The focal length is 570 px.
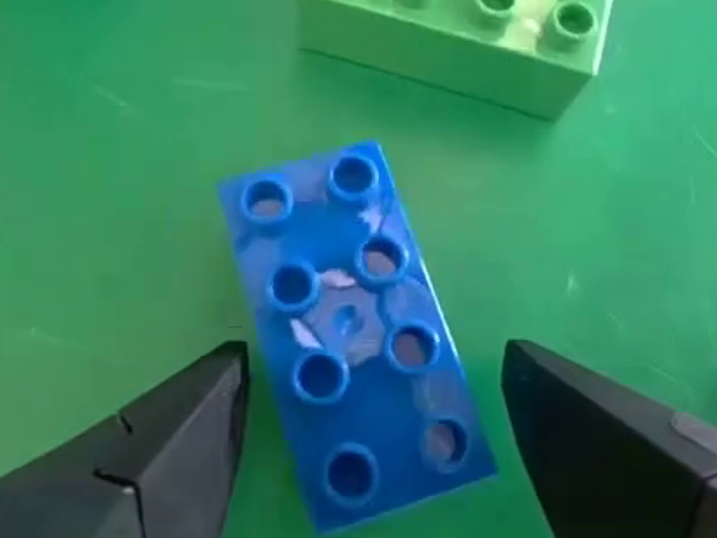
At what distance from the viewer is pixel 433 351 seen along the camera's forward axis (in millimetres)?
95

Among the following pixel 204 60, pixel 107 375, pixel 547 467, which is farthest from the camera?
pixel 204 60

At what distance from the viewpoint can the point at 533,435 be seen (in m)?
0.095

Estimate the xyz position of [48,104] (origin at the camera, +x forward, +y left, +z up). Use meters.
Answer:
(0.128, 0.071, 0.037)

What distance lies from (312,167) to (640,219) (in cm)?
7.6

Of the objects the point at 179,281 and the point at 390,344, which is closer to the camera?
the point at 390,344

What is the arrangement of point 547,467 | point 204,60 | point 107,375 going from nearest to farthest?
point 547,467, point 107,375, point 204,60

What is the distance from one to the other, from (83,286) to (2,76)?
0.055 m

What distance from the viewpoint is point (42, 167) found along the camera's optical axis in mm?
124

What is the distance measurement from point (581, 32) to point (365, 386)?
8.6 cm

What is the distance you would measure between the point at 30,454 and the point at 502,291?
10.0 centimetres

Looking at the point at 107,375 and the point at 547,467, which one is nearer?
the point at 547,467

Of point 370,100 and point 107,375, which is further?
point 370,100

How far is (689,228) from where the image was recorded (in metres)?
0.130

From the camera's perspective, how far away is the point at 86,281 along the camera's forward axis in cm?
11.7

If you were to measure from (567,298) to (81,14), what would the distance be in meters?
0.130

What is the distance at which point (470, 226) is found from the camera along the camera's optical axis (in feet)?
0.416

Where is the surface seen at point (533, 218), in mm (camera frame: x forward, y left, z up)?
(128, -38, 11)

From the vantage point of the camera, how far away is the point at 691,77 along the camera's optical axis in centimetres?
14.1

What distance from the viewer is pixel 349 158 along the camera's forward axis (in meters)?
0.101

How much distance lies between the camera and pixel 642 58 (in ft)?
0.466

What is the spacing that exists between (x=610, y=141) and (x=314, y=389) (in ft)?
0.301

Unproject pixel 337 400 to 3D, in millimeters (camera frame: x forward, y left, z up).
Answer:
(92, 3, -21)
